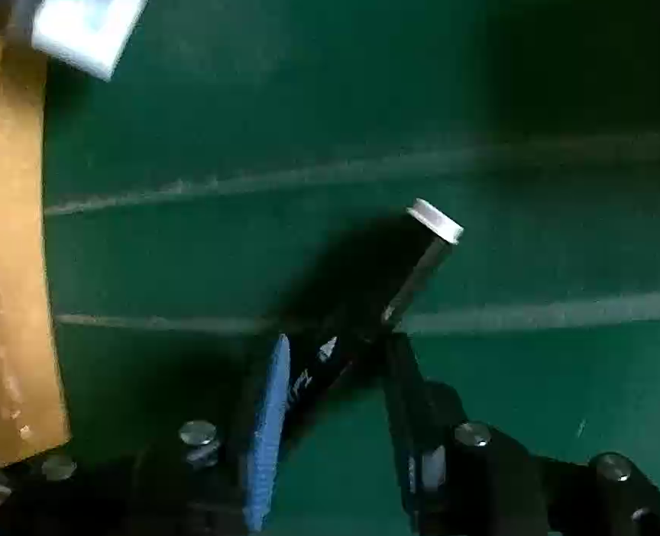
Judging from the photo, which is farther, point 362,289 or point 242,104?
point 242,104

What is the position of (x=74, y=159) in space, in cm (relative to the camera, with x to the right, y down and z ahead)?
(-10.7, -4.3, 17.3)

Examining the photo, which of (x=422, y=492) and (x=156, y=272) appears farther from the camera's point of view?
(x=156, y=272)

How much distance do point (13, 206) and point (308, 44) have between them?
0.132m

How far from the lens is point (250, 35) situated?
0.144 metres

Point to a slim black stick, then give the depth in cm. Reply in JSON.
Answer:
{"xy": [416, 262], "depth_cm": 12.0}

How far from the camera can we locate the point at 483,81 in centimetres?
12.2

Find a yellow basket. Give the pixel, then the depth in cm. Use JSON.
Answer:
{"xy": [4, 238], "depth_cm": 15.4}

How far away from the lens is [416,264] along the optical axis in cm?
12.0

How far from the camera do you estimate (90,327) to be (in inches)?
6.91

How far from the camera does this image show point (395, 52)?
0.424 ft

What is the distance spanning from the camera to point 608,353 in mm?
117

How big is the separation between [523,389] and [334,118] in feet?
0.321

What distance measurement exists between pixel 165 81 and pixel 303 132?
6.1 centimetres

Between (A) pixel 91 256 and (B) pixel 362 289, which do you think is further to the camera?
(A) pixel 91 256

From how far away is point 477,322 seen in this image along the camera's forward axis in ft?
0.422

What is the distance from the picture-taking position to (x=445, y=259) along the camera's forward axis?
0.130 meters

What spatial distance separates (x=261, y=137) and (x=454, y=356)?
0.090 metres

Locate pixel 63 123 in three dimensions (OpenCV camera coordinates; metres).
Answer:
(-0.117, -0.060, 0.175)
